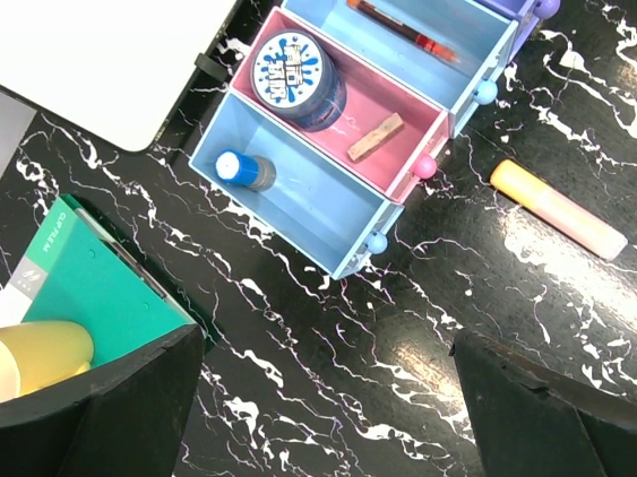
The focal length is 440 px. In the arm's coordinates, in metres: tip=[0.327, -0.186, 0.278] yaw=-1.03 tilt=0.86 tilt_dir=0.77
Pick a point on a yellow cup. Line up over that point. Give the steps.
Yellow cup: pixel (17, 361)
Spot straight below the gripper: (407, 287)
Error right in the picture: about -0.341 m
Error up in the picture: about -0.069 m
Picture right, in the arm's axes = (cos(yaw), sin(yaw)) = (cos(-1.03), sin(-1.03)) = (0.515, -0.857)
Picture up, in the arm's axes = (-sin(yaw), cos(yaw)) = (0.857, 0.515)
Move = error right * picture right + error up * picture up = -0.341 * (0.515, -0.857) + (-0.069) * (0.857, 0.515) = (-0.235, 0.257) m
Goal = tip + move = (0.327, -0.186) + (-0.235, 0.257) = (0.092, 0.071) m
Distance to move = sqrt((-0.235)^2 + 0.257^2) = 0.348 m
Lined up already (within 0.02 m)? 0.348 >= 0.02, so no
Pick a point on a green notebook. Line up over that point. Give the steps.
Green notebook: pixel (75, 276)
Spot straight below the gripper: (407, 287)
Error right in the picture: about -0.365 m
Error up in the picture: about 0.006 m
Picture right, in the arm's axes = (cos(yaw), sin(yaw)) = (cos(-1.03), sin(-1.03)) = (0.515, -0.857)
Picture up, in the arm's axes = (-sin(yaw), cos(yaw)) = (0.857, 0.515)
Move = error right * picture right + error up * picture up = -0.365 * (0.515, -0.857) + 0.006 * (0.857, 0.515) = (-0.183, 0.316) m
Goal = tip + move = (0.327, -0.186) + (-0.183, 0.316) = (0.144, 0.130) m
Distance to move = sqrt((-0.183)^2 + 0.316^2) = 0.365 m
Lined up already (within 0.02 m)? 0.365 >= 0.02, so no
